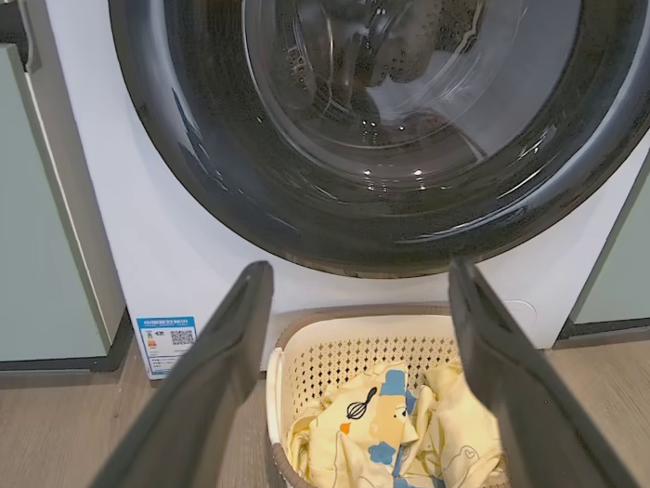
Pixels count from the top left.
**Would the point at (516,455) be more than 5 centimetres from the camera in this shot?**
Yes

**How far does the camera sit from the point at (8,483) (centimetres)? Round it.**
59 centimetres

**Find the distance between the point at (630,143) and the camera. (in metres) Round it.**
0.41 metres

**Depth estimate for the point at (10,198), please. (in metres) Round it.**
0.46 metres

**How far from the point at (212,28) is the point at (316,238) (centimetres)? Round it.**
22 centimetres

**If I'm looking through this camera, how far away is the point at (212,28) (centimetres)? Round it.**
36 centimetres

